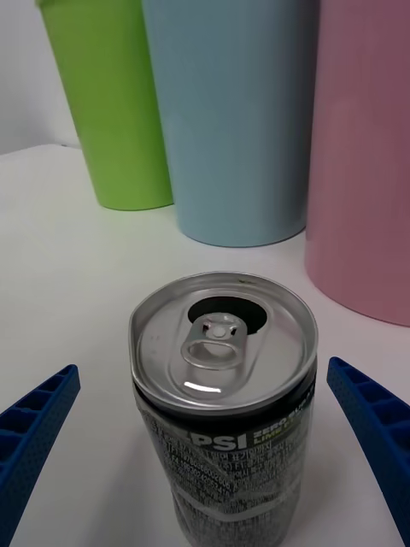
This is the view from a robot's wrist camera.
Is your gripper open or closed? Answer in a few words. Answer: It is open.
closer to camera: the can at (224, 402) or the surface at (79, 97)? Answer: The can at (224, 402).
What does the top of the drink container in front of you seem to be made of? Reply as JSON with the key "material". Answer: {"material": "metal"}
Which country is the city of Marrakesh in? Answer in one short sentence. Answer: Marrakesh is in Morocco.
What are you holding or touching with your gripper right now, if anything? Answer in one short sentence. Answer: I'm not holding or touching anything.
